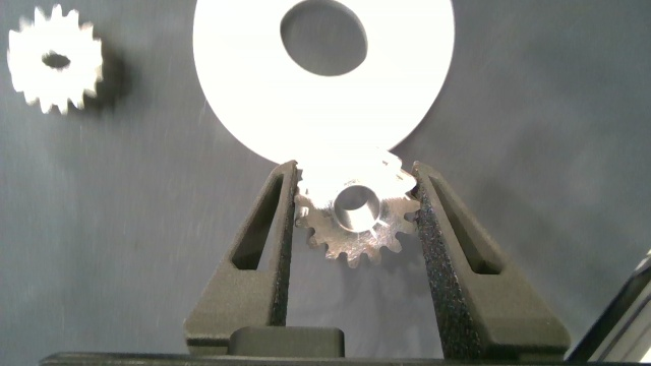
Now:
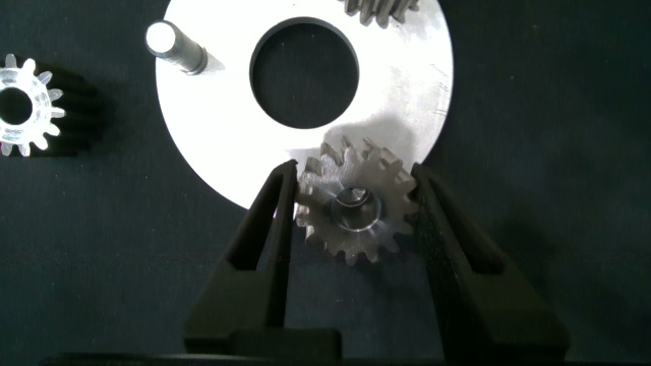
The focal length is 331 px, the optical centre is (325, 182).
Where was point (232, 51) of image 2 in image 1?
[255, 21]
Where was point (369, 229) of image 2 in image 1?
moved
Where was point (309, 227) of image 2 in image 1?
on the gripper
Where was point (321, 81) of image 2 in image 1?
[333, 54]
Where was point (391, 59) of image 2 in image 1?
[394, 37]
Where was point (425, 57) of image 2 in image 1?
[424, 38]
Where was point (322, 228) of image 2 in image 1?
moved
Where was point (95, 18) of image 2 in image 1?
out of view
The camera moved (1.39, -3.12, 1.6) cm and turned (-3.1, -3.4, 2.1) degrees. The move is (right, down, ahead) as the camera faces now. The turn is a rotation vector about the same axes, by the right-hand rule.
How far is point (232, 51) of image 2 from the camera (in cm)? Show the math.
In image 1: (255, 21)
Lens distortion: small
Corrected for the turn = (255, 21) rotated by (3.1, 3.4, -2.1) degrees = (267, 3)
Parallax in y = 3 - 51 = -48 px
Pixels from centre = 3 - 182 = -179 px
Depth = (focal length * move down - pixels from centre * move ahead) / parallax = (331 * (-3.12) - (-179) * 1.6) / (-48) = (-1032.72 - (-286.4)) / (-48) = -746.32 / (-48) = 15.5 cm
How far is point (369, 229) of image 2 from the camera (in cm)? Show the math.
In image 1: it moved, so can't triangulate
Estimated depth ~ 11.1 cm
